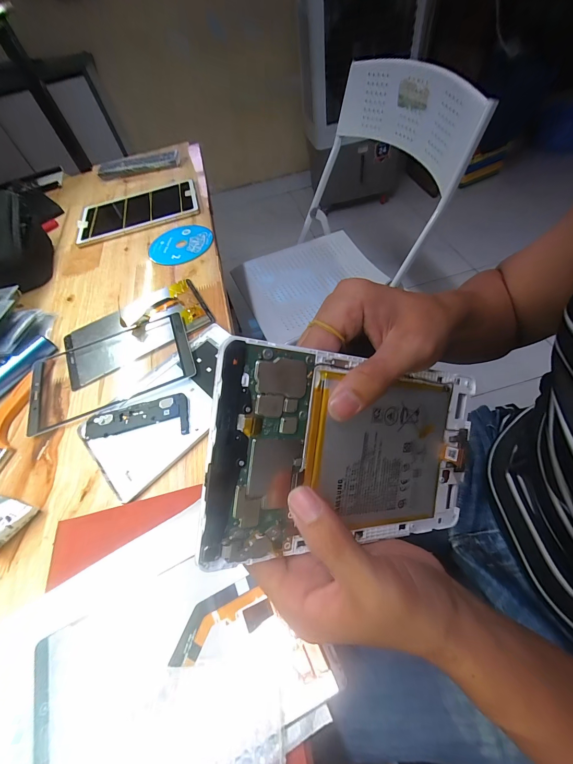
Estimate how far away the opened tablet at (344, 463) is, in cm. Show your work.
Endpoints: (207, 454), (465, 454)
Physical size ≈ 16.7 cm
Size in the image = 465 − 207 = 258 px
Focal length ≈ 300 px
Distance = focal length × physical size / size in the image = 300 × 16.7 / 258 = 19.4 cm
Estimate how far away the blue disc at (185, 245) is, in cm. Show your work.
Endpoints: (149, 257), (213, 233)
Physical size ≈ 12.3 cm
Size in the image = √((213 − 149)² + (257 − 233)²) = 68 px
Distance = focal length × physical size / size in the image = 300 × 12.3 / 68 = 54.3 cm
